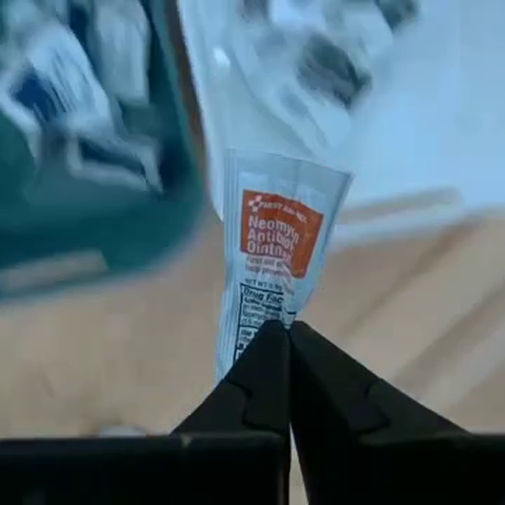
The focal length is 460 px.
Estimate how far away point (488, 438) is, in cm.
3.5
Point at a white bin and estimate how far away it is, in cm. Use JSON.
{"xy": [474, 140], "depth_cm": 23.3}
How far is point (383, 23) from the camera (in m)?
0.196
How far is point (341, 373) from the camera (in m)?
0.076
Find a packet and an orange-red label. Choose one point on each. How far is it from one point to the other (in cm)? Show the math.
Packet: pixel (284, 191), depth ~ 10.4 cm
Orange-red label: pixel (281, 223), depth ~ 10.6 cm
Difference across the image ~ 0.7 cm
Depth difference = 10.6 - 10.4 = 0.2 cm
Distance = sqrt(difference across the image**2 + depth difference**2) = sqrt(0.7**2 + 0.2**2) = 0.7 cm
